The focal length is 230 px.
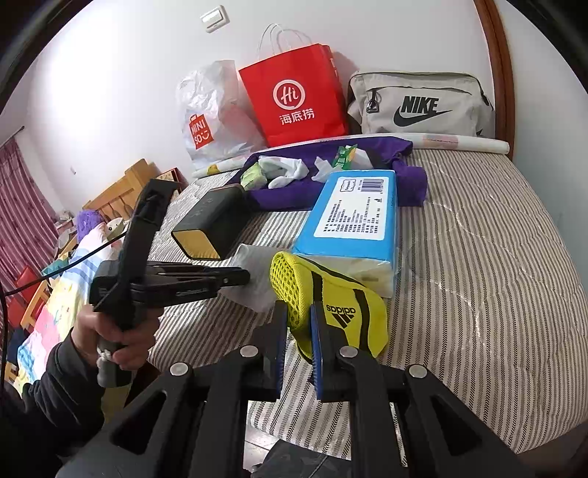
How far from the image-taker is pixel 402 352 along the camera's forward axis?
0.541 ft

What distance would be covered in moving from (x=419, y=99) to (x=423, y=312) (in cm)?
45.7

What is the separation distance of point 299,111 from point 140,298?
1.810 ft

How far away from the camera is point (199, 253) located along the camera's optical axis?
32.8 cm

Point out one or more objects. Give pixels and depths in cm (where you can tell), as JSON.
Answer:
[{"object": "maroon curtain", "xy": [22, 206]}, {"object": "yellow mesh pouch", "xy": [333, 307]}, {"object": "striped bed", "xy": [478, 257], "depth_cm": 19.9}, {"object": "blue tissue pack", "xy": [349, 213], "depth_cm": 21.7}]

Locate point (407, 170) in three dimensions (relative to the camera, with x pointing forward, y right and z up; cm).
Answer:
(27.1, 14.9, 10.9)

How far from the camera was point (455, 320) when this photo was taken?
0.17 meters

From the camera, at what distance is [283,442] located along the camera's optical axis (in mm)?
143

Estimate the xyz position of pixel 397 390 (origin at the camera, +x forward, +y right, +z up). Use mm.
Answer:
(61, 34, -48)

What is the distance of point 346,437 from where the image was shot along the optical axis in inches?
5.05

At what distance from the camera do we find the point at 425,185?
0.877 ft

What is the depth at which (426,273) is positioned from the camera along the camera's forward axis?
0.692 feet

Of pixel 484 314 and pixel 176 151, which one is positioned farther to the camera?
pixel 176 151

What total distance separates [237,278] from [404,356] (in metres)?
0.19

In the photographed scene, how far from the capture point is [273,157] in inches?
16.80

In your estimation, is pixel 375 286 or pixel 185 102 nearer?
pixel 375 286

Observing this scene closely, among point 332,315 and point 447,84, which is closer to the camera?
point 332,315

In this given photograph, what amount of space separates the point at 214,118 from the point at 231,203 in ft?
1.19
